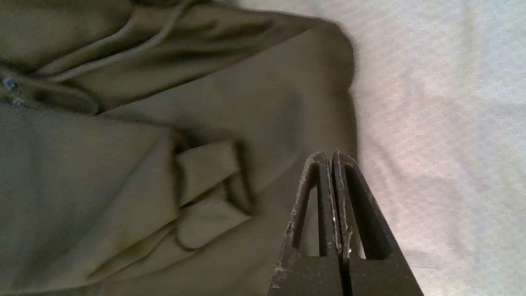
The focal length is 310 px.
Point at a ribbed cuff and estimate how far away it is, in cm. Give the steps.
Location: (204, 165)
Edges: (194, 148), (212, 187)
Size in the image = √((212 - 194)² + (187 - 148)²) = 43 px
True size ≈ 3.3 cm
Depth = focal length · true size / size in the image = 310 · 3.3 / 43 = 23.8 cm
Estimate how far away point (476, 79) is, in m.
0.252
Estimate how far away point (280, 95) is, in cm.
22.2
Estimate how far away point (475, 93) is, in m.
0.253
